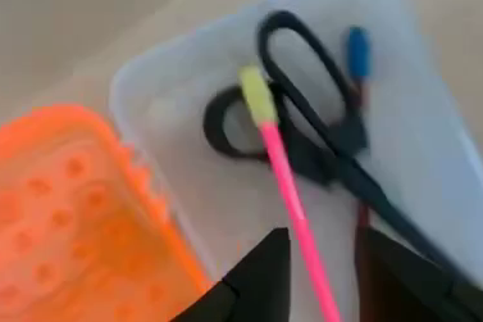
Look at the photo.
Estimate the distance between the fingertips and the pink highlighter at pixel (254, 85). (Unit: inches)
3.7 in.
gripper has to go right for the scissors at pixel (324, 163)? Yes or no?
Yes.
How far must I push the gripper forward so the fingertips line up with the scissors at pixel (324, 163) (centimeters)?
9.4 cm.
